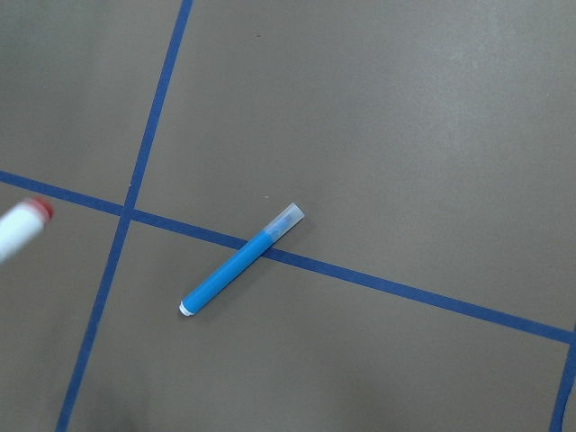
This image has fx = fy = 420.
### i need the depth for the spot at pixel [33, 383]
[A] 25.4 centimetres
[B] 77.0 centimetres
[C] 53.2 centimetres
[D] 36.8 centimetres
[D]

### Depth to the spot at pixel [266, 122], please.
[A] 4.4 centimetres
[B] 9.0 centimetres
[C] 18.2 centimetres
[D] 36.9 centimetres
[D]

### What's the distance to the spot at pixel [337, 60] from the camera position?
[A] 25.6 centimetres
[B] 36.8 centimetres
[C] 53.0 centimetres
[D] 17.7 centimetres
[B]

